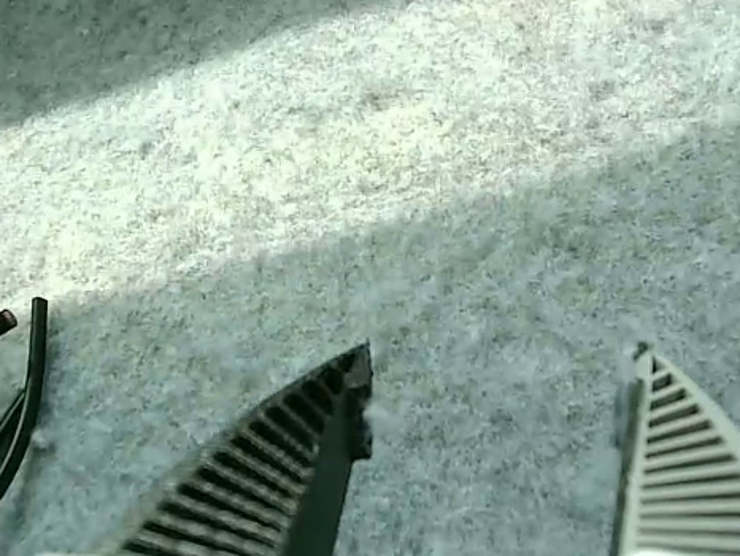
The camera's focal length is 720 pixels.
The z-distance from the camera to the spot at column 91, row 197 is 0.23 meters.
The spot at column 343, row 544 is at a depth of 0.17 meters.
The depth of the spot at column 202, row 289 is 0.20 meters.
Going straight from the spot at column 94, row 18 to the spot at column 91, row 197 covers 0.08 meters.
